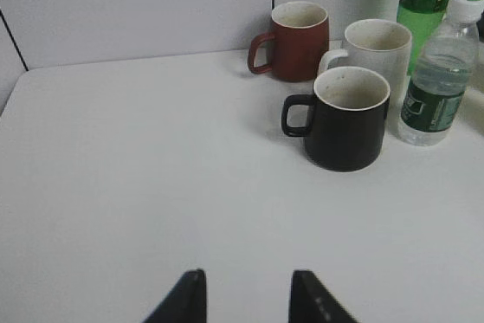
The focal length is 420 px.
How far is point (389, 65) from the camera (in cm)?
51.9
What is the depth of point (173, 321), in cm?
8.8
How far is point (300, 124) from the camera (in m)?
0.55
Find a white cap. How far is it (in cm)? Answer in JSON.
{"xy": [465, 9], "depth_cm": 40.4}
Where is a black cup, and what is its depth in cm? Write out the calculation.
Position in the image: (344, 132)
Opposite edges: (325, 167), (342, 67)
Apparent size = √((342 - 325)² + (167 - 67)²) = 101 px
Physical size ≈ 11.6 cm
Distance = focal length × physical size / apparent size = 420 × 11.6 / 101 = 48.2 cm
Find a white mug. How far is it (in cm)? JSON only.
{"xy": [367, 36], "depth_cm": 56.8}
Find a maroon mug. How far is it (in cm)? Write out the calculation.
Position in the image: (300, 33)
Opposite edges: (264, 33), (328, 48)
Apparent size = √((328 - 264)² + (48 - 33)²) = 66 px
Physical size ≈ 9.3 cm
Distance = focal length × physical size / apparent size = 420 × 9.3 / 66 = 59.2 cm
